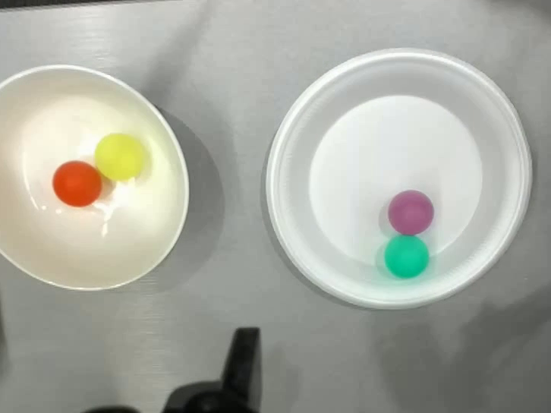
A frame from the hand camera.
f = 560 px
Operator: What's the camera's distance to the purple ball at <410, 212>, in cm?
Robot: 46.9 centimetres
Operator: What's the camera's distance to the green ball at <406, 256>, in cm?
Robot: 48.8 centimetres
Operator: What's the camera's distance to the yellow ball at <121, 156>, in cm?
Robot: 46.3 centimetres
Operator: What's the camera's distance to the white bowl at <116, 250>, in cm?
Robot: 50.0 centimetres
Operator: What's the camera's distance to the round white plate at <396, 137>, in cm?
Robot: 48.8 centimetres
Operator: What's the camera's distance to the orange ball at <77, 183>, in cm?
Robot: 47.2 centimetres
